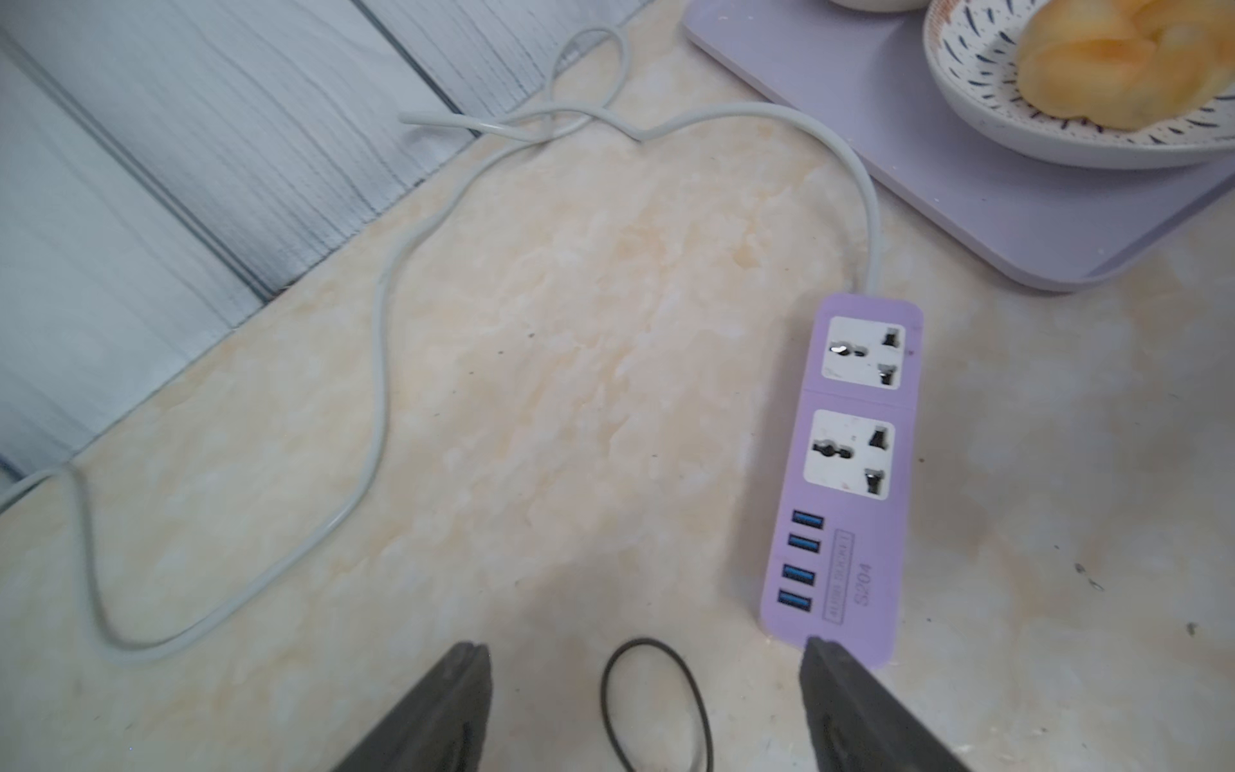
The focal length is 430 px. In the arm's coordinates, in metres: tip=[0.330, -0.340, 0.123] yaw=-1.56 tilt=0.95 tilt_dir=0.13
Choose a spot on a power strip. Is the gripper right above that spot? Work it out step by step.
Power strip: at (838, 540)
Going straight down, the gripper lands at: (667, 633)
Error right in the picture ≈ 0.069 m
Error up in the picture ≈ 0.030 m
Picture right, in the arm's axes = (cos(yaw), sin(yaw)) = (cos(-1.56), sin(-1.56)) = (0.011, -1.000)
Picture up, in the arm's axes = (-sin(yaw), cos(yaw)) = (1.000, 0.011)
Move = error right × picture right + error up × picture up = 0.069 × (0.011, -1.000) + 0.030 × (1.000, 0.011) = (0.031, -0.069) m
Target = tip + move = (0.330, -0.340) + (0.031, -0.069) = (0.361, -0.409) m
Length of the move = √(0.031² + (-0.069)²) = 0.076 m
Lined up (within 0.02 m)? 0.076 ≥ 0.02, so no
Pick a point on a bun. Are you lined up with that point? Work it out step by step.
Bun: at (1116, 62)
Going straight down, the gripper lands at: (667, 633)
Error right in the picture ≈ 0.242 m
Error up in the picture ≈ 0.237 m
Picture right, in the arm's axes = (cos(yaw), sin(yaw)) = (cos(-1.56), sin(-1.56)) = (0.011, -1.000)
Picture up, in the arm's axes = (-sin(yaw), cos(yaw)) = (1.000, 0.011)
Move = error right × picture right + error up × picture up = 0.242 × (0.011, -1.000) + 0.237 × (1.000, 0.011) = (0.240, -0.239) m
Target = tip + move = (0.330, -0.340) + (0.240, -0.239) = (0.570, -0.579) m
Length of the move = √(0.240² + (-0.239)²) = 0.339 m
Lined up (within 0.02 m)? 0.339 ≥ 0.02, so no
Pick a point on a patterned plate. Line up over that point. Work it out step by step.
Patterned plate: at (971, 33)
Going straight down, the gripper lands at: (667, 633)
Error right in the picture ≈ 0.205 m
Error up in the picture ≈ 0.305 m
Picture right, in the arm's axes = (cos(yaw), sin(yaw)) = (cos(-1.56), sin(-1.56)) = (0.011, -1.000)
Picture up, in the arm's axes = (-sin(yaw), cos(yaw)) = (1.000, 0.011)
Move = error right × picture right + error up × picture up = 0.205 × (0.011, -1.000) + 0.305 × (1.000, 0.011) = (0.307, -0.202) m
Target = tip + move = (0.330, -0.340) + (0.307, -0.202) = (0.637, -0.542) m
Length of the move = √(0.307² + (-0.202)²) = 0.367 m
Already lined up (within 0.02 m)? 0.367 ≥ 0.02, so no
